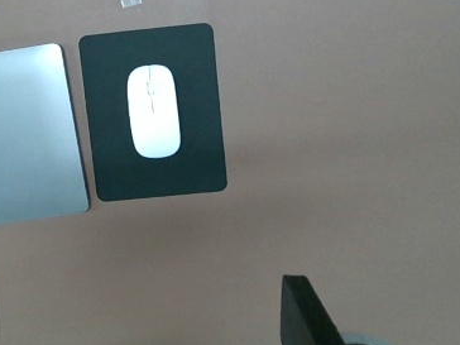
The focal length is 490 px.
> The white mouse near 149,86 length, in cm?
Somewhere around 11.3 cm.
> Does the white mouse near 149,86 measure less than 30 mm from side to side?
No
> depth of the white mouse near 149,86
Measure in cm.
Maybe 59.4 cm.
